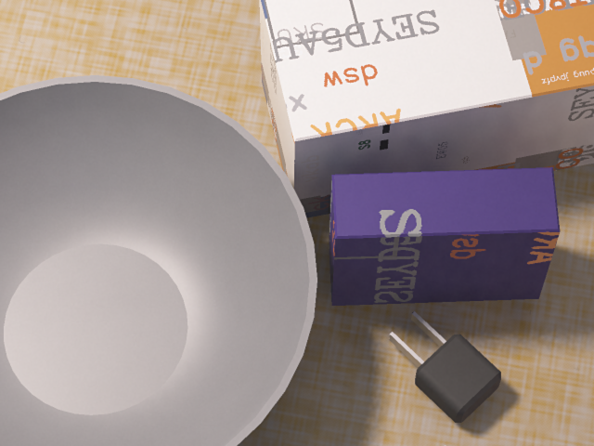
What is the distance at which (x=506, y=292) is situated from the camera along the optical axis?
0.740 metres

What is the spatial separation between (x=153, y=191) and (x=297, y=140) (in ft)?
0.270

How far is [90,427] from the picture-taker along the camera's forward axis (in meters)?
0.719

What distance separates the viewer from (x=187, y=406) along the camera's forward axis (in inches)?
28.32

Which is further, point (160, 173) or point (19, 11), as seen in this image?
point (19, 11)

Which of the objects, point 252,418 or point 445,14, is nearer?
point 252,418

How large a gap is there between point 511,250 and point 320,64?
0.104 metres

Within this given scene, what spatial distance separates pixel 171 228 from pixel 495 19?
6.19 inches

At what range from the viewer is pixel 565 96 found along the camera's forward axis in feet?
2.338

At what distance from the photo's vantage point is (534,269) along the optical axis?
720mm

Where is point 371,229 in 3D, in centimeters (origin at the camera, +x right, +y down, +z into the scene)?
(2.8, 0.2, 68.8)

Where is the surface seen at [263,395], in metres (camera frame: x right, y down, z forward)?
(-0.013, 0.065, 0.688)

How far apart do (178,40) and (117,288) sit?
122 millimetres

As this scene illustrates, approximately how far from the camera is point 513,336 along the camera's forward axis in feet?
2.432

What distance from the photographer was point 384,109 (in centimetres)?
70.4

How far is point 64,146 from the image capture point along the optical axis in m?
0.747

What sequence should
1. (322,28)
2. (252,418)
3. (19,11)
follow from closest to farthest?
(252,418), (322,28), (19,11)
